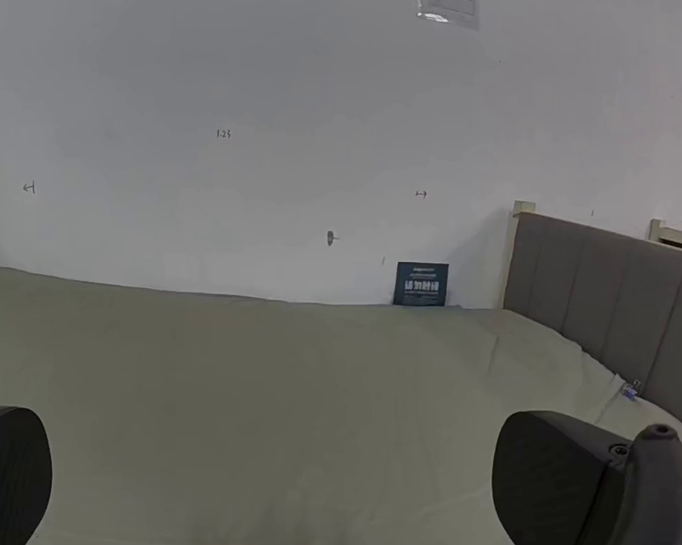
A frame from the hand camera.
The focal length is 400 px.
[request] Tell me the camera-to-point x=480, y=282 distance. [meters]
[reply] ~1.311 meters
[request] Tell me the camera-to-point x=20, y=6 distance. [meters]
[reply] ~0.797 meters
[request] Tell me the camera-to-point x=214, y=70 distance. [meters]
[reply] ~0.998 meters
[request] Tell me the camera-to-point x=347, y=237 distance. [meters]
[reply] ~1.193 meters
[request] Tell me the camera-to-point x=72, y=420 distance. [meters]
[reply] ~0.456 meters
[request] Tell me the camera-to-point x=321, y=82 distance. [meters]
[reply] ~1.063 meters
